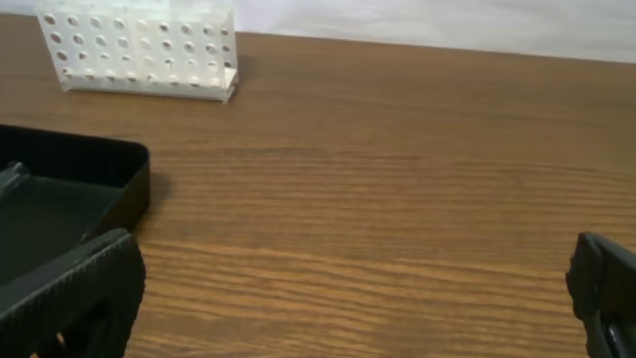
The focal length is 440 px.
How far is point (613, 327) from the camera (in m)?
0.086
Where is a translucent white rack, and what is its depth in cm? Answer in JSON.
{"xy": [145, 43], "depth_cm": 44.1}
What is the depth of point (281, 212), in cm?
34.1
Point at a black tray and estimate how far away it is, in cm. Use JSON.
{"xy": [81, 197], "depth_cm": 33.6}
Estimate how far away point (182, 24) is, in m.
0.428
